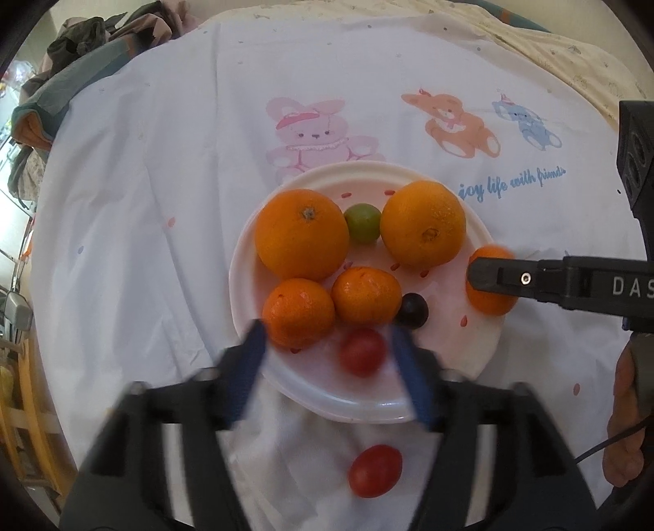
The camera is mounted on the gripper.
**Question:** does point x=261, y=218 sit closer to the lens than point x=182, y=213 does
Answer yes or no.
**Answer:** Yes

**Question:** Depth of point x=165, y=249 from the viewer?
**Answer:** 0.18 metres or so.

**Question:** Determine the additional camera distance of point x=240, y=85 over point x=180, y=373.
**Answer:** 0.13 metres, approximately.

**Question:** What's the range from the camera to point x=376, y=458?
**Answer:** Depth: 0.12 metres.

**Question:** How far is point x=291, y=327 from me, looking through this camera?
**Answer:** 0.13 metres, roughly.

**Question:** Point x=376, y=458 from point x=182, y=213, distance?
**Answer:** Approximately 0.24 metres.

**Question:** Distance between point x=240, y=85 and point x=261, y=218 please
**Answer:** Best guess: 0.26 metres.

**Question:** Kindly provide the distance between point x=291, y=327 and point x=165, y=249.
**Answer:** The distance is about 0.13 metres.

